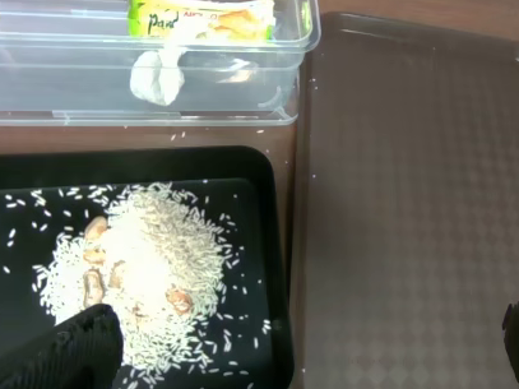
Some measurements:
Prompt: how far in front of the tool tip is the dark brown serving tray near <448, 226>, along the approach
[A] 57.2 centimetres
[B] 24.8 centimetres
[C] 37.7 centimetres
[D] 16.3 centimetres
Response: [B] 24.8 centimetres

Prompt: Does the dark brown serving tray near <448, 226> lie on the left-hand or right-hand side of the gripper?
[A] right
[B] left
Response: [A] right

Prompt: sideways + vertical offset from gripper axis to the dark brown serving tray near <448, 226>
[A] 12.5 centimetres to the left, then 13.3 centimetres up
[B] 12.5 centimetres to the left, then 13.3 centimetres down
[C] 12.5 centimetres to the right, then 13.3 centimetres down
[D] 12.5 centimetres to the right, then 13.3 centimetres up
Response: [C] 12.5 centimetres to the right, then 13.3 centimetres down

